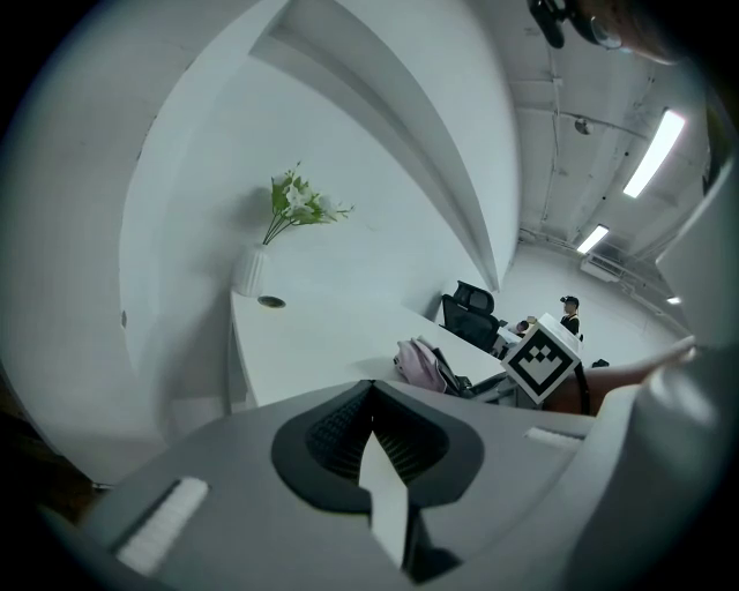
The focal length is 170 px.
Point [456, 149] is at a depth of 0.521 m.
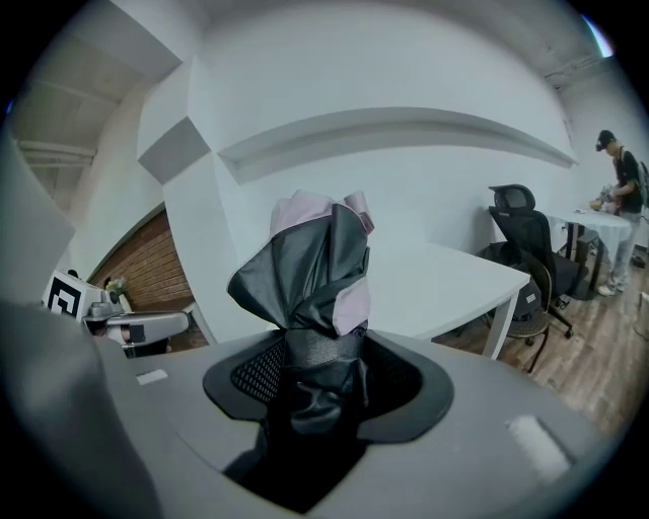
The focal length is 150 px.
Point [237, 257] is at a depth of 0.645 m.
